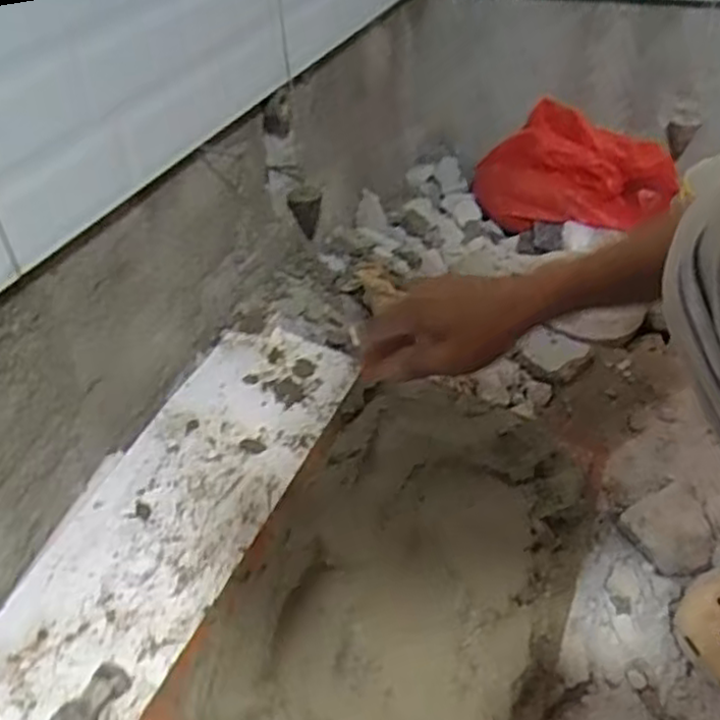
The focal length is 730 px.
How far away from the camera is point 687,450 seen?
74.9 cm

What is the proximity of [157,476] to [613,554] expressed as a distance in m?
0.41

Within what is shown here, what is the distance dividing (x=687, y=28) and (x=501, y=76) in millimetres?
381

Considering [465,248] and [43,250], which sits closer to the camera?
[43,250]

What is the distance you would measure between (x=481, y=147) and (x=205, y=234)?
2.369 ft

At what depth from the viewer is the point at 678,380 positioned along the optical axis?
2.674ft

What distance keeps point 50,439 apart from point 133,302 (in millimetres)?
142

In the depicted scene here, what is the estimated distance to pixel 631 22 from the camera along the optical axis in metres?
1.04

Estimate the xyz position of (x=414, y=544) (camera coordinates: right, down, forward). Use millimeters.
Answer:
(45, 151, 601)

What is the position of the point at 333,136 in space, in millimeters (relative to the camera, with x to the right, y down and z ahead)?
(-36, -306, 1001)

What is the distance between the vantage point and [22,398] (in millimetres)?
566

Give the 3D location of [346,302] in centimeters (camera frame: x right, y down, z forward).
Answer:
(-1.6, -6.9, 88.8)

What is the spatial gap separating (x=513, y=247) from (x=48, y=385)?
69.7 cm

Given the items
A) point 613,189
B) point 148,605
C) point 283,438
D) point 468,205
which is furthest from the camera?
point 468,205

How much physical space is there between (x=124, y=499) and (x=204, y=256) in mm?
265

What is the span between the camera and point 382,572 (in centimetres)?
57.4

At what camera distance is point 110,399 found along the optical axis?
668 mm

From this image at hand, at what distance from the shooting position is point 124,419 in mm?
690

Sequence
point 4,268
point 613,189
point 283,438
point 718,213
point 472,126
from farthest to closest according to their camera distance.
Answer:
1. point 472,126
2. point 613,189
3. point 283,438
4. point 4,268
5. point 718,213

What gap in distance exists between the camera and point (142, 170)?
74.3cm

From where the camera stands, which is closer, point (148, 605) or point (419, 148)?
point (148, 605)

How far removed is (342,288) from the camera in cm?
90.7

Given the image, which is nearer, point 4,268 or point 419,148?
point 4,268
